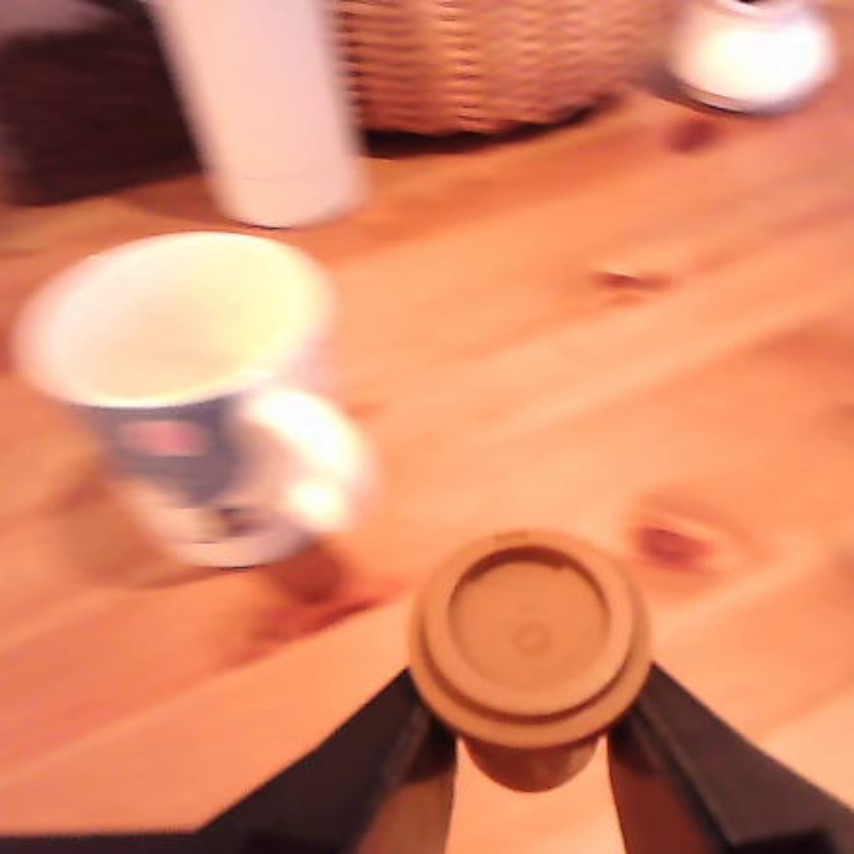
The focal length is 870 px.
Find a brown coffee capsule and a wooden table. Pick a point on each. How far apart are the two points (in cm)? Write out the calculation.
Brown coffee capsule: pixel (529, 639), depth ≈ 10.7 cm
Wooden table: pixel (833, 484), depth ≈ 29.7 cm
Difference in the image plane ≈ 11.4 cm
Depth difference = 29.7 - 10.7 = 19.0 cm
Total distance = √(difference in the image plane² + depth difference²) = √(11.4² + 19.0²) = 22.2 cm
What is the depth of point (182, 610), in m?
0.278
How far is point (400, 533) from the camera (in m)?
0.294
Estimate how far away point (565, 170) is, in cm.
44.7
